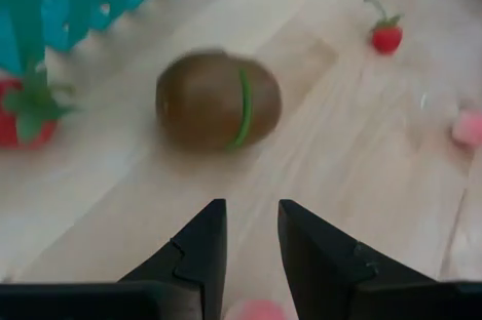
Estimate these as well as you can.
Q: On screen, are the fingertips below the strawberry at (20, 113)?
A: yes
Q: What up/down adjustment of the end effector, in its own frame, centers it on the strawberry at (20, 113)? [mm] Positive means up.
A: 26
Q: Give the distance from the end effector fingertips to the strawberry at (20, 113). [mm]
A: 106
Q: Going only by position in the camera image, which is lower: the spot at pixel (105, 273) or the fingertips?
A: the spot at pixel (105, 273)
